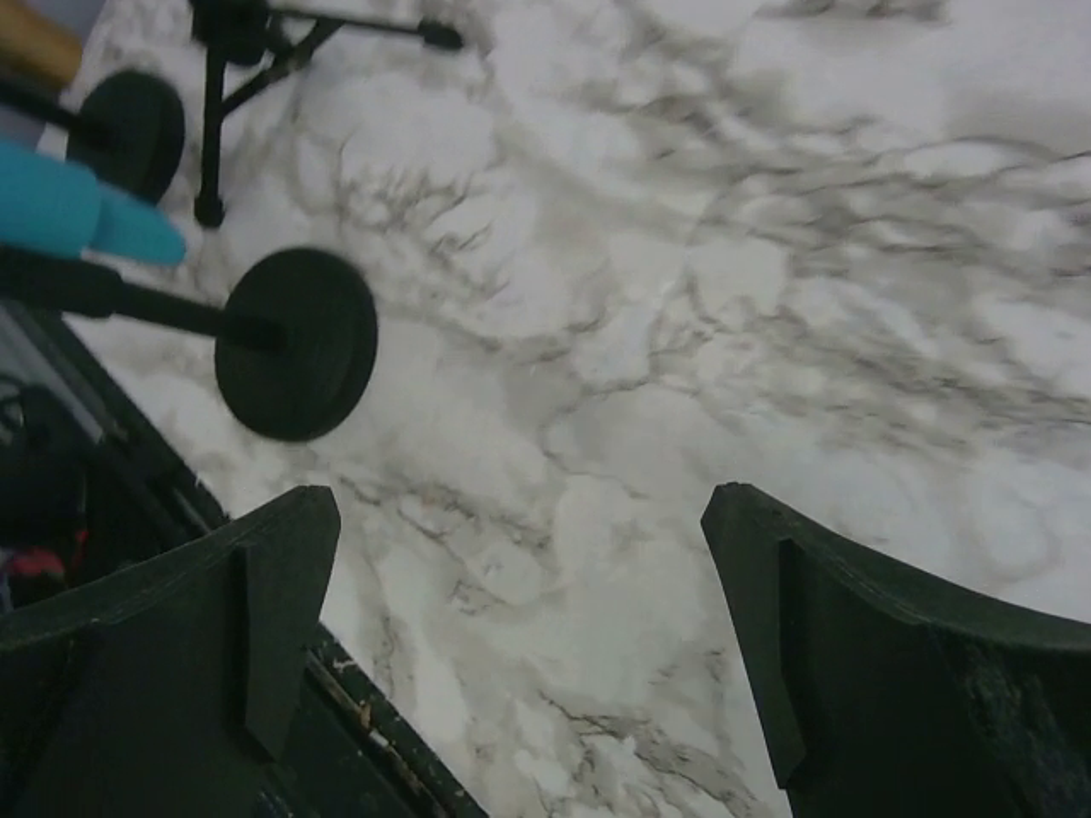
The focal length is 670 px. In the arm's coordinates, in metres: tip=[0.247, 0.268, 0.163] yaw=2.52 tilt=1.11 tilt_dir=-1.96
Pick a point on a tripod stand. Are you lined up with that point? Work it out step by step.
Tripod stand: at (241, 33)
Spot straight below the gripper: (682, 516)
Offset right in the picture: about -0.198 m
Offset up in the picture: about 0.248 m
Picture right, in the arm's axes = (cos(yaw), sin(yaw)) = (cos(2.52), sin(2.52)) = (-0.813, 0.582)
Picture up, in the arm's axes = (-sin(yaw), cos(yaw)) = (-0.582, -0.813)
Move = offset right * picture right + offset up * picture up = -0.198 * (-0.813, 0.582) + 0.248 * (-0.582, -0.813) = (0.017, -0.317) m
New position = tip + move = (0.247, 0.268) + (0.017, -0.317) = (0.264, -0.049) m
Length of the move = sqrt(0.017^2 + (-0.317)^2) = 0.317 m
Lined up (within 0.02 m)? 0.317 >= 0.02, so no
